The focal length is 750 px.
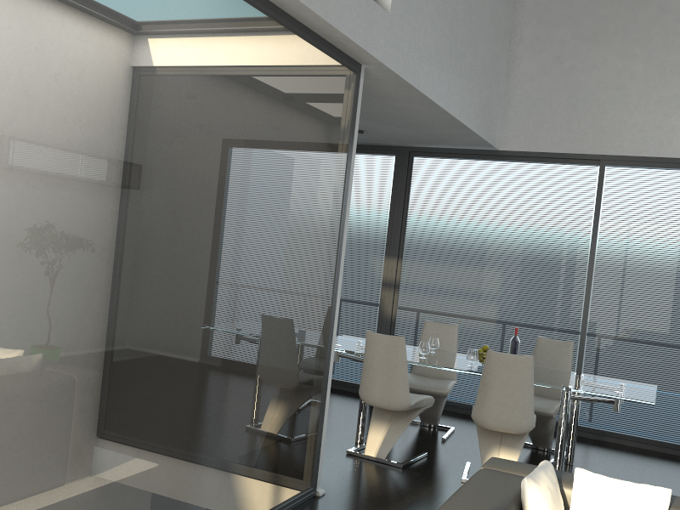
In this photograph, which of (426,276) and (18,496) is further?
(426,276)

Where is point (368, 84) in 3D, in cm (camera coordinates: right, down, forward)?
(20, -118, 522)

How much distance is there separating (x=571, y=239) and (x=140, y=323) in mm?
5355

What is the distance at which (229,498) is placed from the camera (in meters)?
3.74

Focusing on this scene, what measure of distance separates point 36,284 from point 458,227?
229 inches

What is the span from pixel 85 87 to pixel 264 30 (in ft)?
4.12

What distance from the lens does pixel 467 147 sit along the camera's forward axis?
7.70 metres

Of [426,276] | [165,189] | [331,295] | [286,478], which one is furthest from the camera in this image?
[426,276]

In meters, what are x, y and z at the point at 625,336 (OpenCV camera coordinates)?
(2.67, 0.76, 7.14)

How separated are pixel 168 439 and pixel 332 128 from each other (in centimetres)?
205

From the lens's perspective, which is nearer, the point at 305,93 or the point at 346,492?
the point at 305,93

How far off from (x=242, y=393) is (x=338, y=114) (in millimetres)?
1744

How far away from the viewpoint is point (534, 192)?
7.54 metres

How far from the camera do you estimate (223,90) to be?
10.9ft

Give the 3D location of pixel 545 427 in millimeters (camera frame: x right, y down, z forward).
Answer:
(1701, 1428, 6287)

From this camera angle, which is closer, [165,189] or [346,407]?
[165,189]

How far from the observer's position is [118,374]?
287 cm

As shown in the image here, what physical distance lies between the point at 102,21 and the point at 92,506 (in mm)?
1772

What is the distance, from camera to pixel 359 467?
213 inches

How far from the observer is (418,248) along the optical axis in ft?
26.2

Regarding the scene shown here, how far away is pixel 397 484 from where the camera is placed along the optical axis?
5112 mm

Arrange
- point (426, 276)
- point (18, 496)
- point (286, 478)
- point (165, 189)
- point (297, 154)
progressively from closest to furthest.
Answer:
1. point (18, 496)
2. point (165, 189)
3. point (297, 154)
4. point (286, 478)
5. point (426, 276)

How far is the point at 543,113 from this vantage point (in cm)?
750
